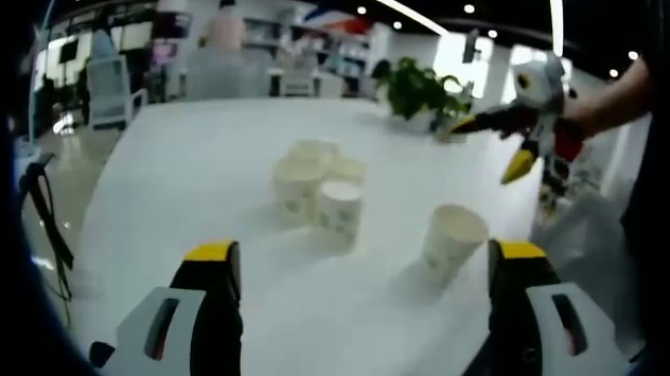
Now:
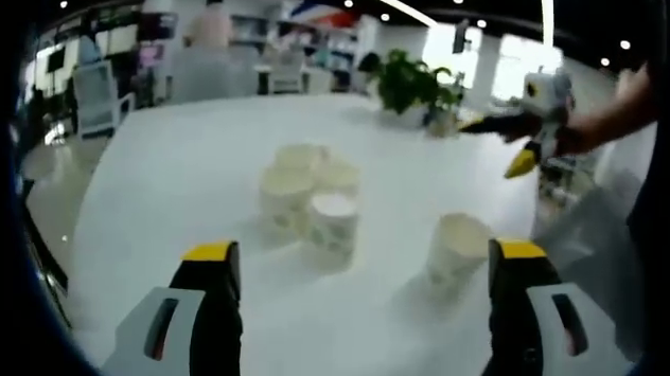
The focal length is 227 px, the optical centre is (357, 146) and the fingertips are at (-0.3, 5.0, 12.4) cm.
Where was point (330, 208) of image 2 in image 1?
[338, 194]
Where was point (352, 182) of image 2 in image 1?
[359, 174]
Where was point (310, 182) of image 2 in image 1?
[320, 172]
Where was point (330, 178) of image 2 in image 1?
[338, 170]
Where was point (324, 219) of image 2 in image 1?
[332, 204]
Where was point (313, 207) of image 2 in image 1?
[322, 193]
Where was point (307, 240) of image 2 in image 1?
[316, 225]
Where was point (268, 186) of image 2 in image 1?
[282, 174]
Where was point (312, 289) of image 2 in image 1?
[316, 270]
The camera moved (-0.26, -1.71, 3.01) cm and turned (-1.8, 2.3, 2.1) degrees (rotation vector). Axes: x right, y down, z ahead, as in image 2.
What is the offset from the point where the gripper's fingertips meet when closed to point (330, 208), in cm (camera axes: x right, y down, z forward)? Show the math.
Match in image 1: (338, 194)
Lens distortion: too large to triangulate
Depth ≈ 23.1 cm
Right of the camera ≈ -2.8 cm
Down from the camera ≈ 6.5 cm
From the fingertips = (right, down, depth) − fingertips = (-2.8, 6.5, 23.1) − (-0.3, 5.0, 12.4) = (-2.5, 1.5, 10.7) cm
Between the fingers? no
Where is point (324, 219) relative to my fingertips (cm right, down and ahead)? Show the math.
Match in image 1: (332, 204)
Lens distortion: too large to triangulate
Depth ≈ 22.2 cm
Right of the camera ≈ -3.4 cm
Down from the camera ≈ 7.5 cm
From the fingertips = (right, down, depth) − fingertips = (-3.4, 7.5, 22.2) − (-0.3, 5.0, 12.4) = (-3.1, 2.5, 9.8) cm
Between the fingers? no
